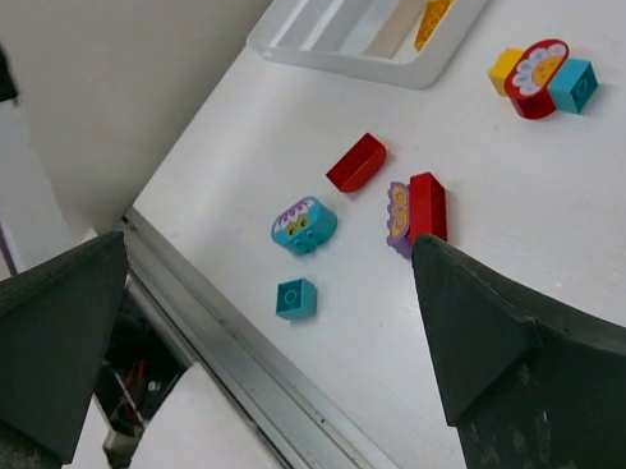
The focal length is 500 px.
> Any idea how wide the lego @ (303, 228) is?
5.7 cm.
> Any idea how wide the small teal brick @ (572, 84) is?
3.6 cm.
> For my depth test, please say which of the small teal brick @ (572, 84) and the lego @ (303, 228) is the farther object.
The lego.
